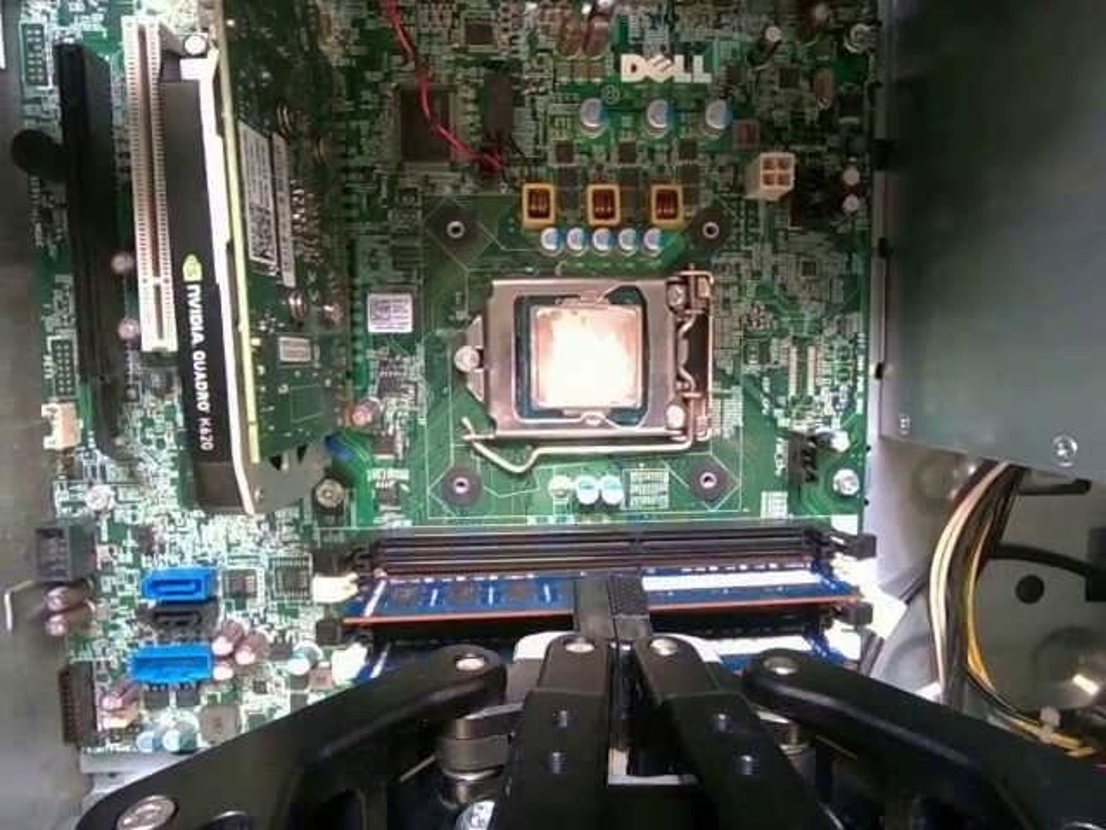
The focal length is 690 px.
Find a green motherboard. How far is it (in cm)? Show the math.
Position in the image: (565, 298)
Edges: (42, 344), (866, 344)
Apparent span = 866 − 42 = 824 px
True span ≈ 24.4 cm
Depth = focal length × true span ÷ apparent span = 690 × 24.4 ÷ 824 = 20.4 cm
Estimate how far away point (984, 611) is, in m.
0.23
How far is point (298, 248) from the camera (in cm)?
15.4
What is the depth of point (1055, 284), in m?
0.15
